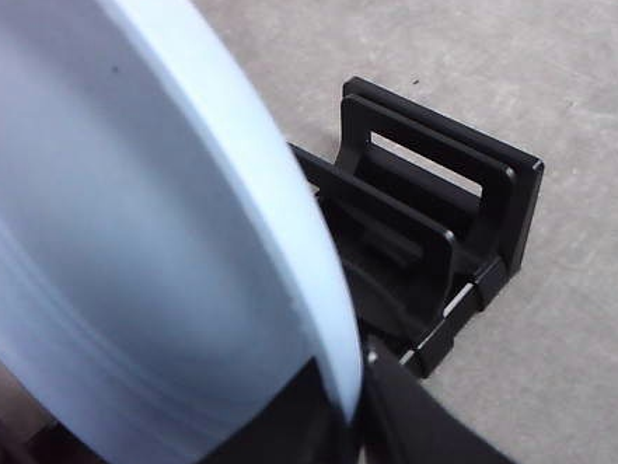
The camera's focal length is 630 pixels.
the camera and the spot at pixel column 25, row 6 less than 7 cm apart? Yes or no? no
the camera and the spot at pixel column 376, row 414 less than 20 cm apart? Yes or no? yes
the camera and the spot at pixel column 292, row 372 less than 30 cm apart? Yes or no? yes
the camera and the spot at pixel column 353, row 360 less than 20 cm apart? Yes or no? yes
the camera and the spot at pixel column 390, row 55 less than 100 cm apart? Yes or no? yes
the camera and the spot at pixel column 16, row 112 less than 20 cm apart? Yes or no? yes
